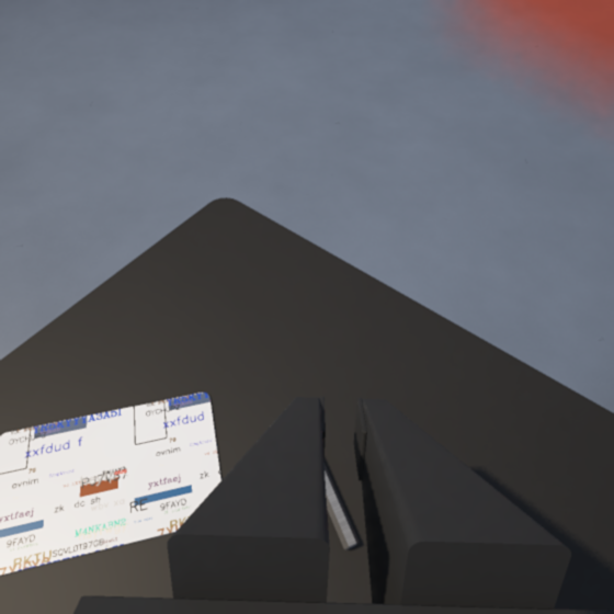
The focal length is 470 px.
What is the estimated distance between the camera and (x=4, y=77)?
0.360 m

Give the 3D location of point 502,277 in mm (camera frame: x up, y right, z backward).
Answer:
(16, 106, -255)

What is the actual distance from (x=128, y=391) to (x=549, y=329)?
0.203 m

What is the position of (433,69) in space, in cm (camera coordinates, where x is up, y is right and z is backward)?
(19.3, 10.3, -38.4)

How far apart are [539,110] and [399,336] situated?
241mm

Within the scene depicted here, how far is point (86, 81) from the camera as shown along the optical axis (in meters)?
0.360

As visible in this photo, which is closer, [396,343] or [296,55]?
[396,343]

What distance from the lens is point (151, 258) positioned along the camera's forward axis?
0.835ft

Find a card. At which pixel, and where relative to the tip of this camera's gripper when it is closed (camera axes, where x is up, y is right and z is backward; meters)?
(103, 479), offset (-0.036, -0.089, -0.053)

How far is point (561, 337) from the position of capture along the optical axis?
23.3 centimetres

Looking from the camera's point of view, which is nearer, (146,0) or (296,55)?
(296,55)

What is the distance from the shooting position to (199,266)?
0.825ft

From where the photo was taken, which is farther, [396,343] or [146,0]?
[146,0]

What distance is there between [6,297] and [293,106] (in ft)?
0.748

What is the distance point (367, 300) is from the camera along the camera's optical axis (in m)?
0.241

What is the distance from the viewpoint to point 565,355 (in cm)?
22.7

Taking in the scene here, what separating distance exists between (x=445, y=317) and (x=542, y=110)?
0.714 feet

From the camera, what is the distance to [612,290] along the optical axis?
25.2 cm
